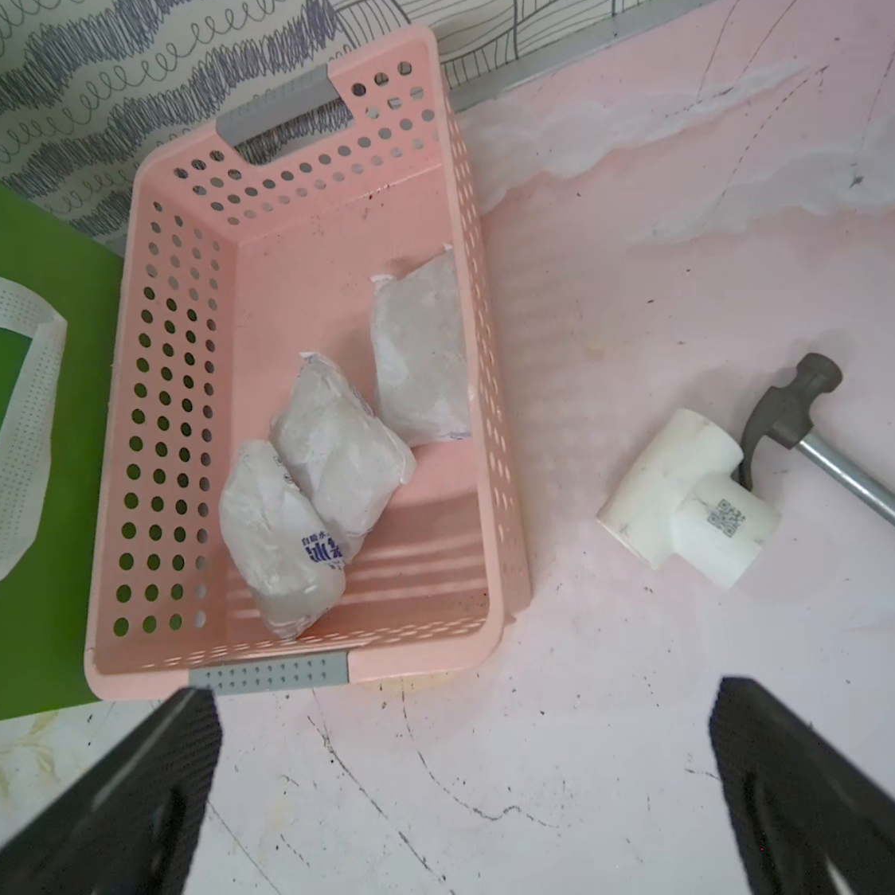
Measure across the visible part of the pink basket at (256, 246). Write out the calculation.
True size ≈ 29.9 cm
Edges: (241, 107), (314, 684)
Size in pixels = √((314 - 241)² + (684 - 107)²) = 582 px
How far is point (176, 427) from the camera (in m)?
0.33
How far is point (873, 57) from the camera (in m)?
0.28
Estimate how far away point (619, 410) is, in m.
0.28
